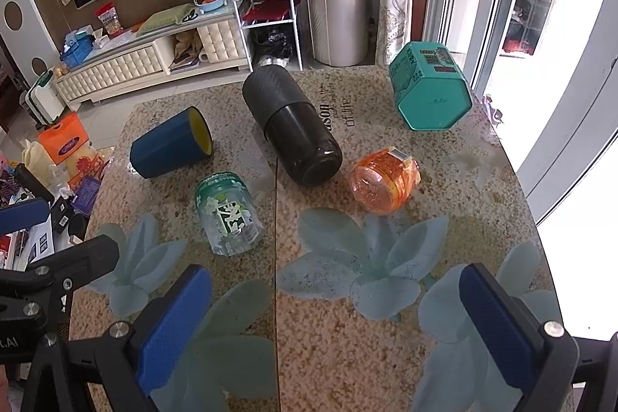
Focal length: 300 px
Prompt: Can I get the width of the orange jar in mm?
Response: about 66 mm

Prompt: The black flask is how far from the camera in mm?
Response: about 336 mm

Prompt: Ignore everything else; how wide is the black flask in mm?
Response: about 71 mm

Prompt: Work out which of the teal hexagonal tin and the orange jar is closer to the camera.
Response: the orange jar

